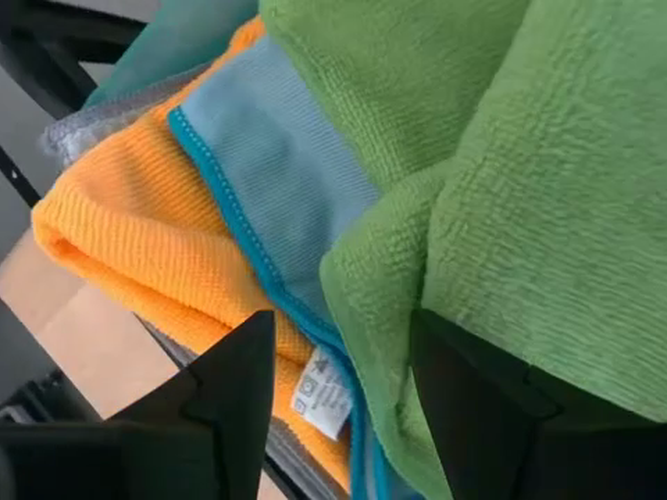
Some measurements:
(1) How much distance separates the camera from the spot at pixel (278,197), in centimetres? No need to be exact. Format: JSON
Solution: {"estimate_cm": 15}
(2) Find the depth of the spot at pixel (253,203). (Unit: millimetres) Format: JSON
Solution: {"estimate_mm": 145}
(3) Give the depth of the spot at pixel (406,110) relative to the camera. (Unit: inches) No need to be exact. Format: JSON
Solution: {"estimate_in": 5}
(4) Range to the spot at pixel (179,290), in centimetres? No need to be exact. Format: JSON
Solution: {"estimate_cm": 14}
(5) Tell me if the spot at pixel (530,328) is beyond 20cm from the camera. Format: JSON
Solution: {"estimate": false}
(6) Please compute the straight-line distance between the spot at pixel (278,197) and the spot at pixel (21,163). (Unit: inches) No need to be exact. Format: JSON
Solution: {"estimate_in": 61}
